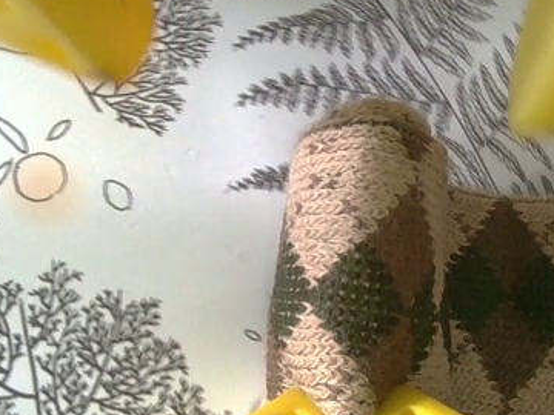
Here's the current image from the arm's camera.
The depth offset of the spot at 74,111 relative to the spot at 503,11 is -22 mm.
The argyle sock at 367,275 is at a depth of 84 mm.
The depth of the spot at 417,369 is 89 mm.
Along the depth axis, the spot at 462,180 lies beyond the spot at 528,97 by 56 mm.
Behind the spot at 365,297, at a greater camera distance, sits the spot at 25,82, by 34 mm.
